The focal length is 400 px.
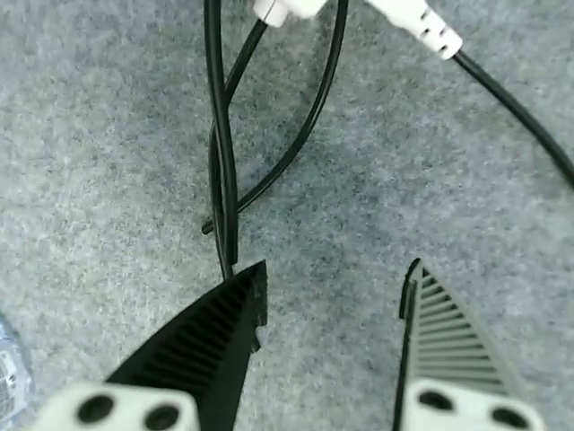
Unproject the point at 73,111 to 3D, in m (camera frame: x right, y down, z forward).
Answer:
(-0.088, -0.043, 0.168)

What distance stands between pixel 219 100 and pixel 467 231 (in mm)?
89

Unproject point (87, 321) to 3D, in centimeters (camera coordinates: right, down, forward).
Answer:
(-8.8, 4.6, 17.9)

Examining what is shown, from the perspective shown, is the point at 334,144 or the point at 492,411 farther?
the point at 334,144

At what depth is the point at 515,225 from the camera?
0.13 m

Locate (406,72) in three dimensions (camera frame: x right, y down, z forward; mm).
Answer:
(39, -47, 132)

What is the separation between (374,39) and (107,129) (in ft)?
0.36

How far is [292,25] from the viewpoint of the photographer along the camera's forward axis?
140 millimetres

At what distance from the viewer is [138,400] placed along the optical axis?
0.233 feet

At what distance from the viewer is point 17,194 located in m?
0.18

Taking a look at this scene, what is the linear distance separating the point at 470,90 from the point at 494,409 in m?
0.10

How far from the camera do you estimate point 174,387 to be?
81mm

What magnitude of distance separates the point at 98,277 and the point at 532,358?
16.8cm

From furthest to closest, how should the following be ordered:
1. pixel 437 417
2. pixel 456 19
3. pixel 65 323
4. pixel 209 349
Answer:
pixel 65 323 > pixel 456 19 > pixel 209 349 > pixel 437 417

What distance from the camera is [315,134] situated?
0.467ft

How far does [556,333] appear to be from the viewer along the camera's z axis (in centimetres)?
13.0

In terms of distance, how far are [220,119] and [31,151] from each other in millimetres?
109

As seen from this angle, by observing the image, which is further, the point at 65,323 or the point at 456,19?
the point at 65,323

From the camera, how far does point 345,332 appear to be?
14.9 centimetres

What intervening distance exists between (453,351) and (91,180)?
5.89 inches

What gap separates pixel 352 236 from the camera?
14.3cm

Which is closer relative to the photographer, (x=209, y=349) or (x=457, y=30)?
(x=209, y=349)

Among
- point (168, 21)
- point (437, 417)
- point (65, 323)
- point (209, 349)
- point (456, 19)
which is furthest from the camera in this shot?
point (65, 323)
